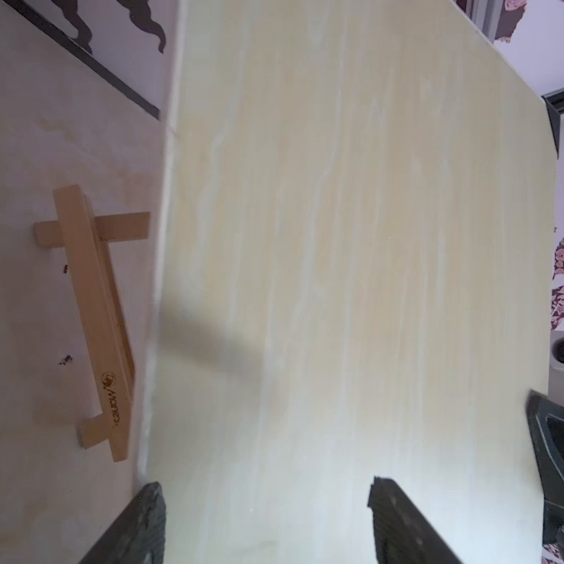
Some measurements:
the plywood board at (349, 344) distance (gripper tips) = 2.8 inches
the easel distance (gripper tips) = 9.2 inches
